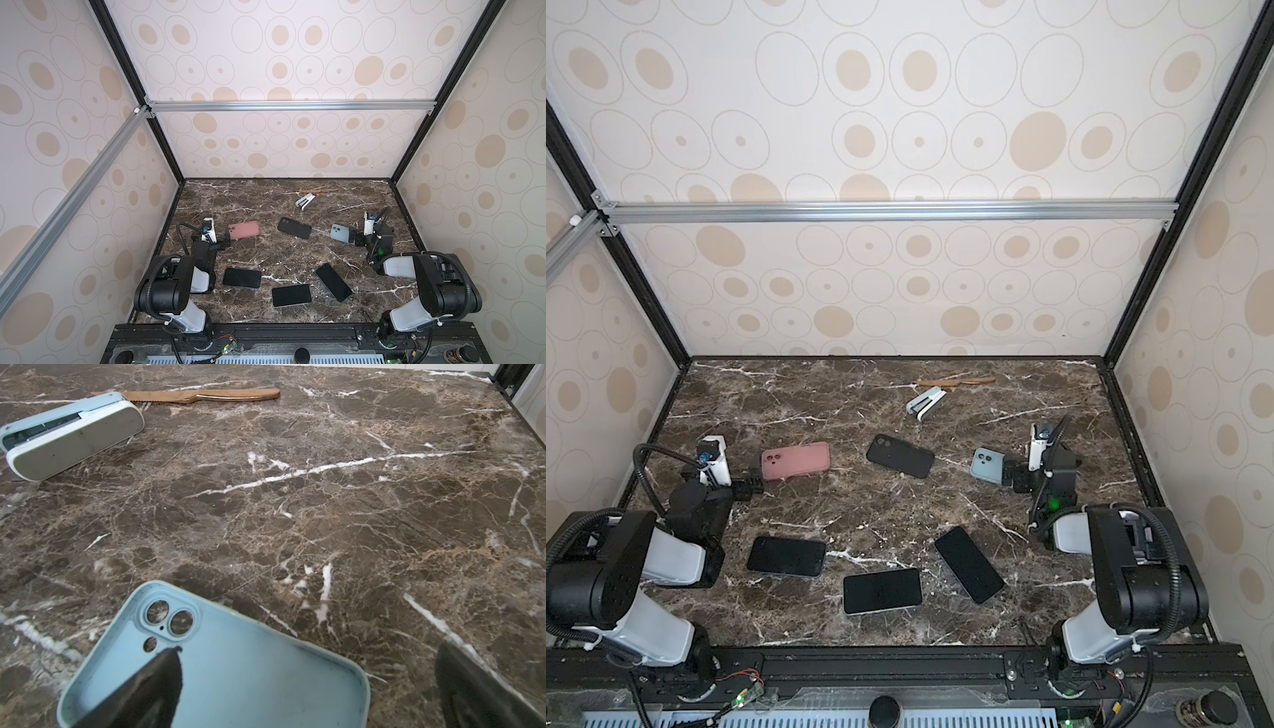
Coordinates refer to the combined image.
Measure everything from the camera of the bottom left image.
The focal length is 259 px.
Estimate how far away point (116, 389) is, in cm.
30.7
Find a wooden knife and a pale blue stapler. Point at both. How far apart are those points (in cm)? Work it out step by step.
Wooden knife: pixel (203, 396), depth ~ 29.7 cm
Pale blue stapler: pixel (70, 436), depth ~ 22.1 cm
Offset across the image ~ 10.4 cm
Depth offset = 29.7 - 22.1 = 7.6 cm
Straight-line distance = sqrt(offset across the image**2 + depth offset**2) = sqrt(10.4**2 + 7.6**2) = 12.9 cm
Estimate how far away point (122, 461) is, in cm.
24.0
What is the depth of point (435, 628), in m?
0.16
